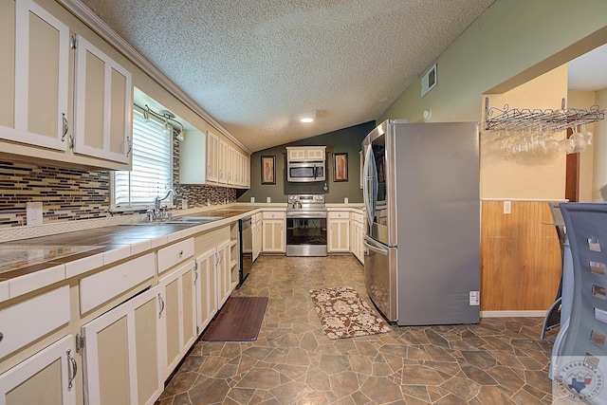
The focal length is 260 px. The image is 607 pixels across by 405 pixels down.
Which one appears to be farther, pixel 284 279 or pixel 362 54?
pixel 284 279

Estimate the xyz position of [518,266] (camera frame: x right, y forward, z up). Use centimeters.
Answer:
(198, 239, -58)

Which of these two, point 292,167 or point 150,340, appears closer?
point 150,340

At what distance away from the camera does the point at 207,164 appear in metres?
3.14

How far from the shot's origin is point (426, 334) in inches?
85.0

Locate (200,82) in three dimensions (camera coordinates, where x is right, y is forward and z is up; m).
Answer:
(-0.94, 2.37, 1.09)

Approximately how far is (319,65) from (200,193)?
236 centimetres

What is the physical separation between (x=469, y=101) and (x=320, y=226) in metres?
3.03

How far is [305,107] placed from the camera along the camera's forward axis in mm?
3590

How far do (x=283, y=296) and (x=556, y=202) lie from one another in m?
2.63

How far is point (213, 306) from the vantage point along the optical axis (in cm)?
230

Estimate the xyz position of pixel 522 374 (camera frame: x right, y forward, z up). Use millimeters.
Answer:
(1379, 1637, -1083)

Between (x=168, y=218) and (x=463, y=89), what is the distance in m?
3.11

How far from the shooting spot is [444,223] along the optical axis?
2.27 meters

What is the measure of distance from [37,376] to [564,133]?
3.71 meters

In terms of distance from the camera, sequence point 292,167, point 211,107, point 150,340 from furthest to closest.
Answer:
point 292,167, point 211,107, point 150,340

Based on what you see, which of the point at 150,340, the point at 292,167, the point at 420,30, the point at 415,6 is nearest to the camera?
the point at 150,340

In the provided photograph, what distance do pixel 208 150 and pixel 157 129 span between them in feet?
2.06

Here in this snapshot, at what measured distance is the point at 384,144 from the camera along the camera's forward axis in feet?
7.68

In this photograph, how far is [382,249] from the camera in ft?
7.87

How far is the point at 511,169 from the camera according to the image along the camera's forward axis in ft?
7.72

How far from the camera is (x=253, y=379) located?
1.62 metres

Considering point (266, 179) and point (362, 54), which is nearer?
point (362, 54)
